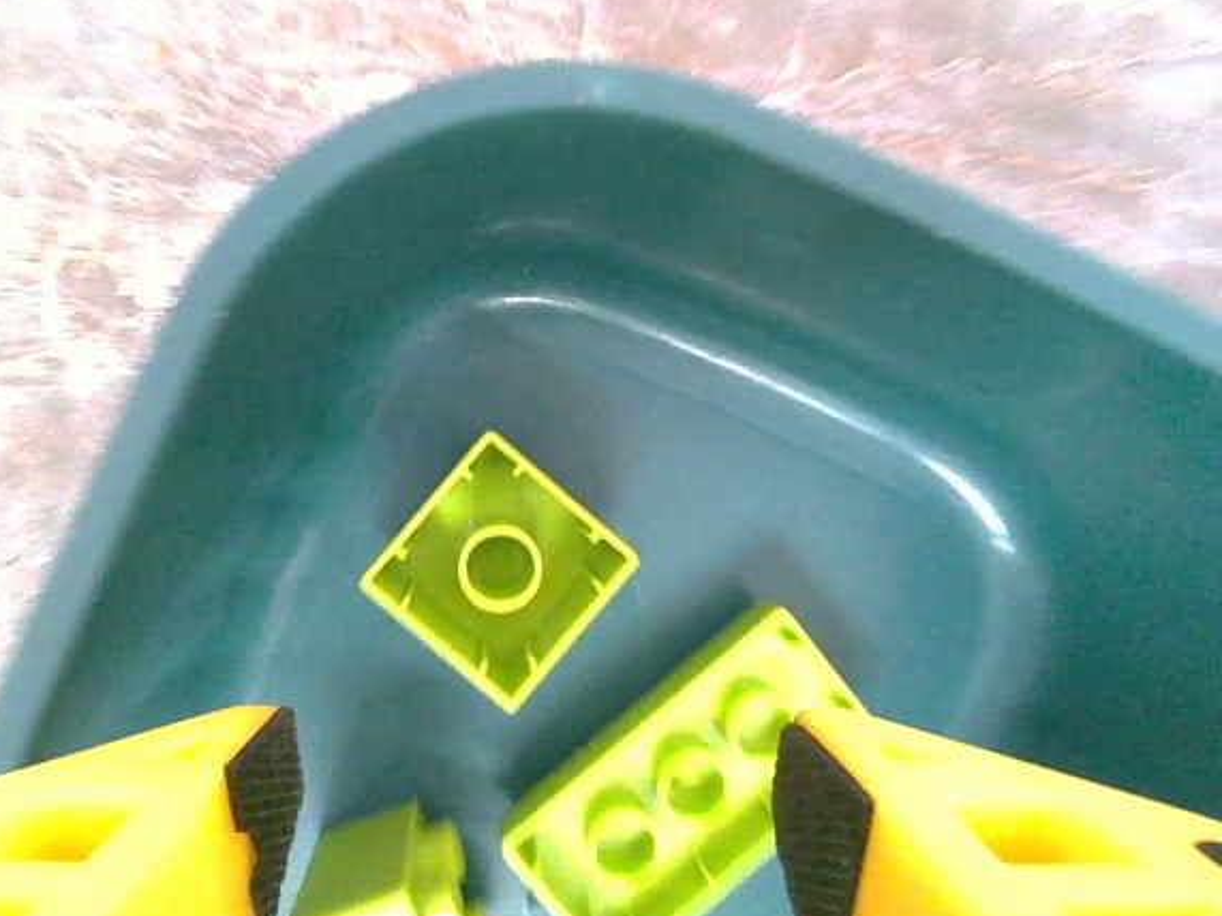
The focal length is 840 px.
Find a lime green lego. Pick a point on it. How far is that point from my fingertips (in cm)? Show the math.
Where the fingertips would meet: at (537, 748), depth: about 9.4 cm
Lime green lego: at (501, 568), depth: about 13.8 cm
Forward = object depth - fingertip depth = 13.8 - 9.4 = 4.4 cm
Right of the fingertips: about -0.5 cm
Down from the fingertips: about -1.3 cm
Total distance = sqrt(forward^2 + right^2 + down^2) = sqrt(4.4^2 + (-0.5)^2 + (-1.3)^2) = 4.6 cm
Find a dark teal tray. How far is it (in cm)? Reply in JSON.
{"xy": [848, 397], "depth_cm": 15.2}
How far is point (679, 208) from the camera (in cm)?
11.2
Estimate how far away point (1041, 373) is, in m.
0.116
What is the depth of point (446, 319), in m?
0.148
